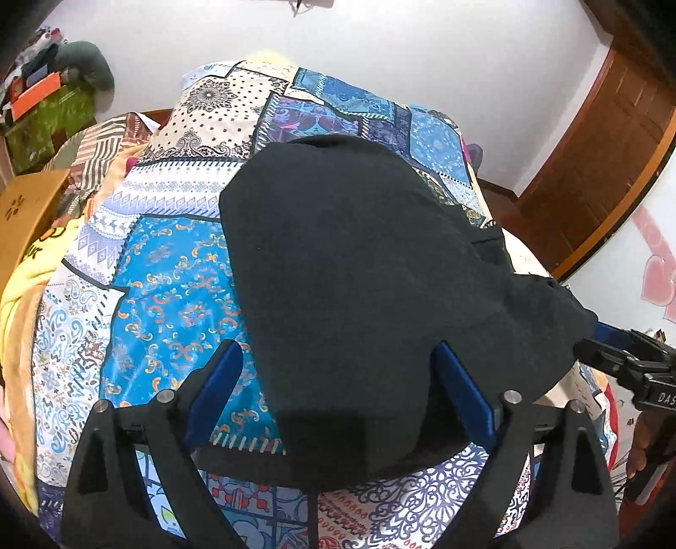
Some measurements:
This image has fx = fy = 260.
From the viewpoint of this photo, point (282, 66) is 462 mm away.
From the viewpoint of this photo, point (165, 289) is 232 mm away.
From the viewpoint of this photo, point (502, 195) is 1834 mm away.
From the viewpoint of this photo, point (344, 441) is 100 mm away.
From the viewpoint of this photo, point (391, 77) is 1035 mm away.
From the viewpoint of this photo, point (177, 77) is 796 mm away.
